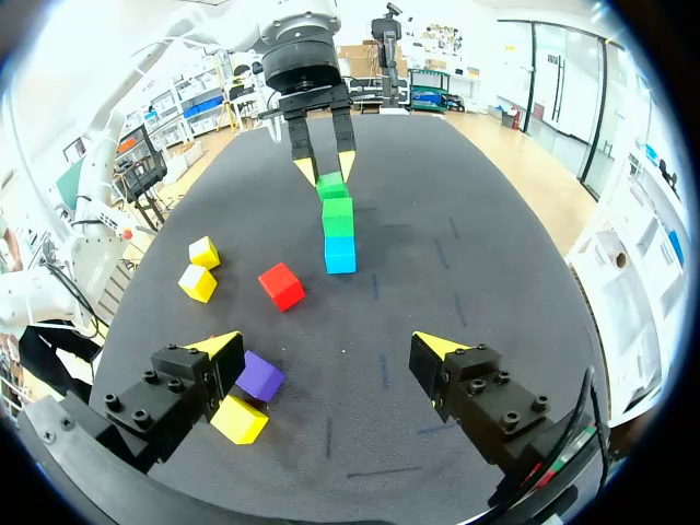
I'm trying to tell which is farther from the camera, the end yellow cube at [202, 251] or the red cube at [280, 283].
Probably the end yellow cube.
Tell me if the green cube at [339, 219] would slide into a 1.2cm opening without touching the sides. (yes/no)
no
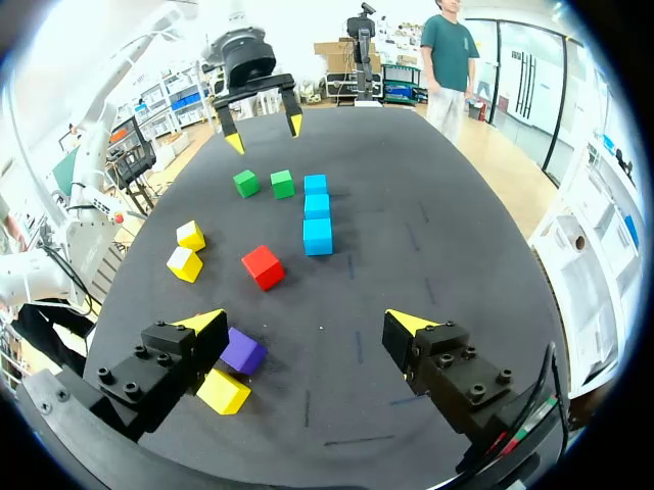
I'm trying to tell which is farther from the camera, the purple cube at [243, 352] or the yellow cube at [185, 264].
Probably the yellow cube.
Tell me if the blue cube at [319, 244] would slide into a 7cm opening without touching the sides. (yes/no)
yes
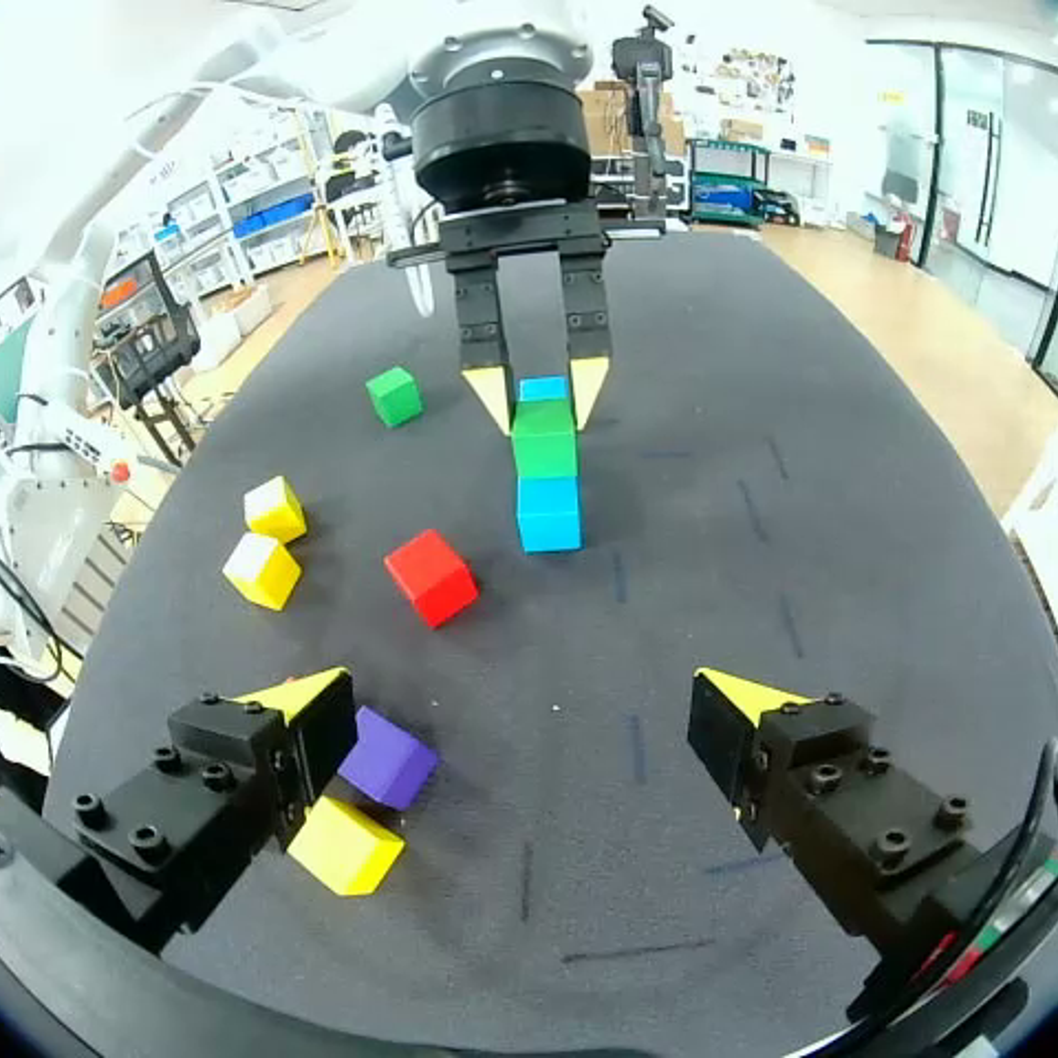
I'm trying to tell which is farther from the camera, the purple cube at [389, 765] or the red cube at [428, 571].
Probably the red cube.
